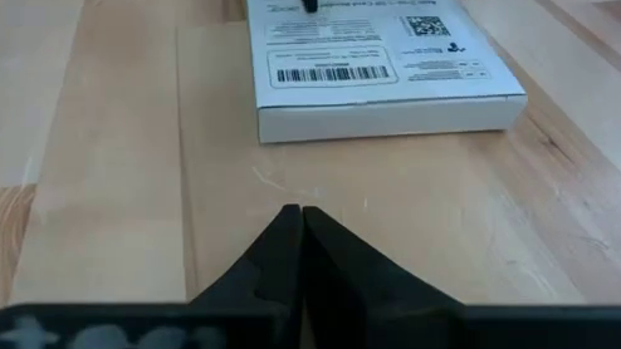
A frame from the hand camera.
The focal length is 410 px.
The fingertips would draw even with the flat white box at (x=375, y=45) after a forward move of 2.0 in.
The lateral shift required before the jaws line up with the flat white box at (x=375, y=45) is 1.1 in to the right.
To point right at the flat white box at (x=375, y=45), the image-frame shift for the gripper is up.
